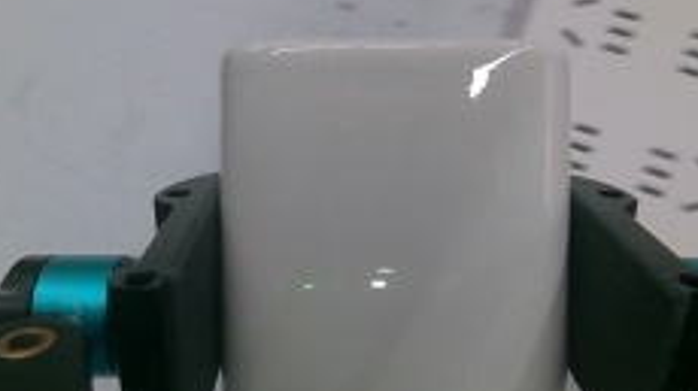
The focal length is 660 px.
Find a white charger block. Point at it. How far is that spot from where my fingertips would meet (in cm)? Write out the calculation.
Where the fingertips would meet: at (384, 261), depth ≈ 11.4 cm
White charger block: at (396, 137), depth ≈ 9.1 cm
Forward = object depth - fingertip depth = 9.1 - 11.4 = -2.3 cm
Right of the fingertips ≈ 0.0 cm
Down from the fingertips ≈ -1.9 cm
Straight-line distance = √(forward² + right² + down²) = √((-2.3)² + 0.0² + (-1.9)²) = 3.0 cm
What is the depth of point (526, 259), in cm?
9.2
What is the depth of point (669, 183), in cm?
20.9
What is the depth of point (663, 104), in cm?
21.3
